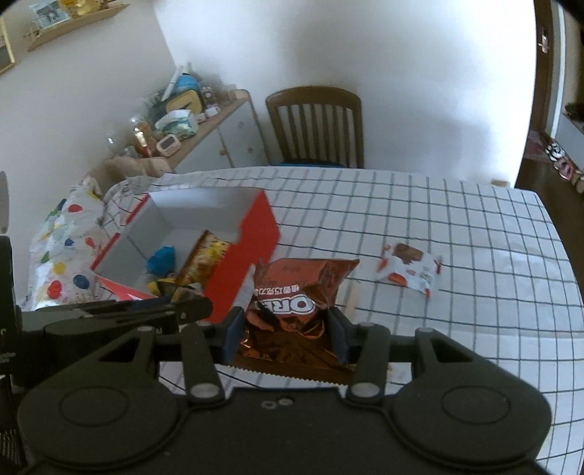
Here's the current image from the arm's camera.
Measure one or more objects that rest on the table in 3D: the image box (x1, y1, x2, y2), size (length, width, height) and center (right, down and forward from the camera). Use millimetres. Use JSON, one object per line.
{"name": "white snack packet", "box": [376, 243, 442, 297], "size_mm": [88, 57, 29], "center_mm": [162, 44, 355]}

